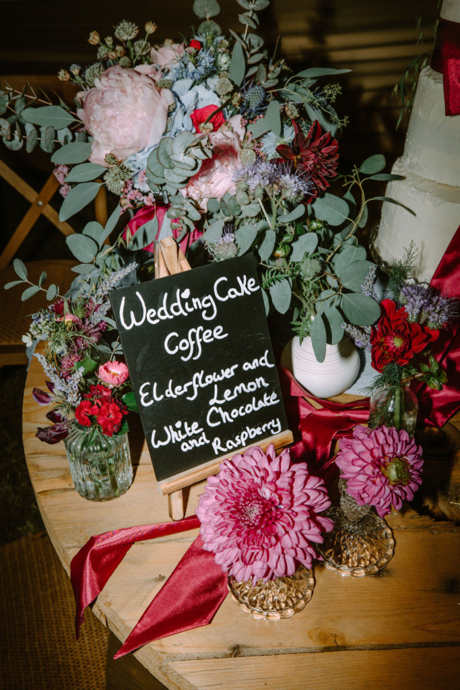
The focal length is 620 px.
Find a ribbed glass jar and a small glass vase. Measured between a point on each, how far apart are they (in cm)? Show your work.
Ribbed glass jar: at (98, 463), depth ≈ 65.1 cm
Small glass vase: at (355, 539), depth ≈ 61.8 cm
Offset across the image ≈ 27.1 cm
Depth offset = 65.1 − 61.8 = 3.3 cm
Straight-line distance = √(offset across the image² + depth offset²) = √(27.1² + 3.3²) = 27.3 cm
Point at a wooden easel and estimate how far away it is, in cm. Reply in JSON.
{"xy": [190, 477], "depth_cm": 63.6}
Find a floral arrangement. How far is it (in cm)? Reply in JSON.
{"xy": [81, 360], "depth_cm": 63.1}
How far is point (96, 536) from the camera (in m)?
0.633
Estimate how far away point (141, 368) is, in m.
0.604
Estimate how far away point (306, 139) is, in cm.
59.0
